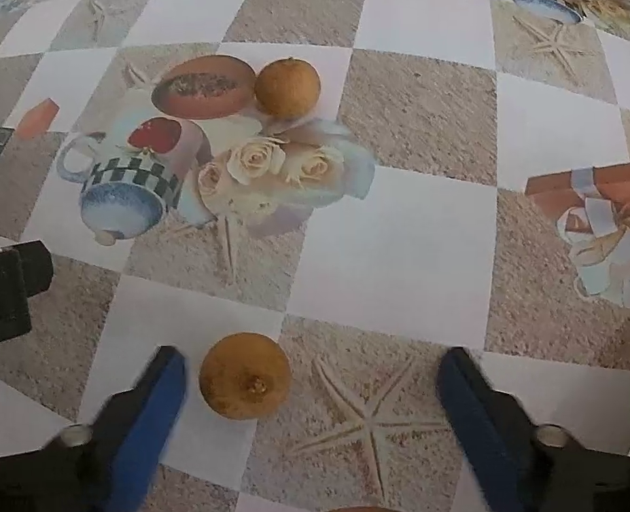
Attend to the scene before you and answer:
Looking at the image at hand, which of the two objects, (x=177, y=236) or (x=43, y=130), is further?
(x=43, y=130)

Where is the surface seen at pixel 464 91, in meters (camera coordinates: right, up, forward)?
(0.064, 0.070, 0.161)

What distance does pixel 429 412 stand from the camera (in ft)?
0.40

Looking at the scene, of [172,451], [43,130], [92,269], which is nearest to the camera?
[172,451]

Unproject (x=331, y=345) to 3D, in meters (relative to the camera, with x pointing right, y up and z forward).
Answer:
(0.005, -0.029, 0.132)

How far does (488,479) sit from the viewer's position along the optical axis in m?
0.07

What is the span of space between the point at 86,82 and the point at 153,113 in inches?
2.40

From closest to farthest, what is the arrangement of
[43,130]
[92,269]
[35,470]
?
[35,470], [92,269], [43,130]

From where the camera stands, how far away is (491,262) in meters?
0.14

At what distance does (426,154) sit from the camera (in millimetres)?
153

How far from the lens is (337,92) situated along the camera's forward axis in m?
0.17

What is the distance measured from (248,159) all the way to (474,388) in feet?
0.38

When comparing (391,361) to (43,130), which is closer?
(391,361)

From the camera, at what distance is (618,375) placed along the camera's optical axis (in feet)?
0.38

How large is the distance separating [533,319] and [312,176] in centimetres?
9.5

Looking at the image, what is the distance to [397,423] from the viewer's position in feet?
0.40

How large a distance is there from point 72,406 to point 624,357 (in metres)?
0.20

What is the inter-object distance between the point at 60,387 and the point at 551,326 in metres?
0.18

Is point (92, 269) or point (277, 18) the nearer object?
point (92, 269)

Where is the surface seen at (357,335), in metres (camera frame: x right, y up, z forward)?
(0.014, -0.025, 0.132)

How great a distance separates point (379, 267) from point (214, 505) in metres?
0.10

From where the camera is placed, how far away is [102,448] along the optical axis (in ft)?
0.23

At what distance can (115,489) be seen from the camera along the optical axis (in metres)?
0.06
